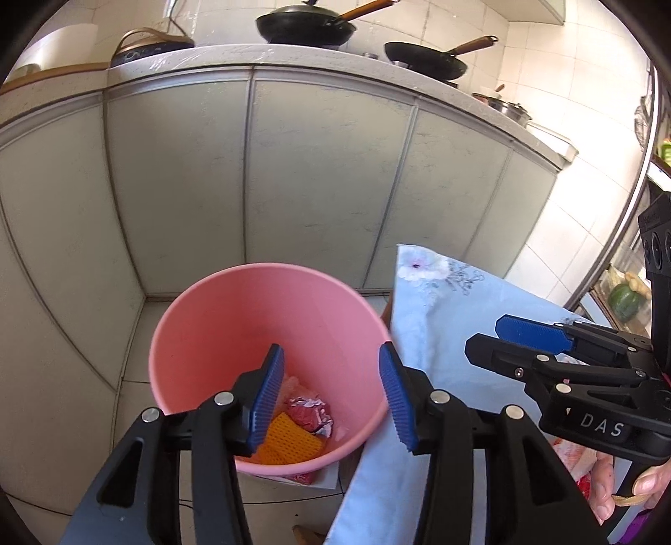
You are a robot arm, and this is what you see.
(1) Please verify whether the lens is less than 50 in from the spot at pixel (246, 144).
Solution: yes
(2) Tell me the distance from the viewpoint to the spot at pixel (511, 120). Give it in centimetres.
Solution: About 53.2 cm.
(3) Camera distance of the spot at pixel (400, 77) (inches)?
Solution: Approximately 17.4 in.
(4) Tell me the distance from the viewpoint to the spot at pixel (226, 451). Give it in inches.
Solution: It's roughly 2.1 in from the lens.
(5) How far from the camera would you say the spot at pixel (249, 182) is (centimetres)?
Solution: About 57.5 cm from the camera.
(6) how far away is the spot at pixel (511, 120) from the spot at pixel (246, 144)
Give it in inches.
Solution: Somewhere around 30.2 in.
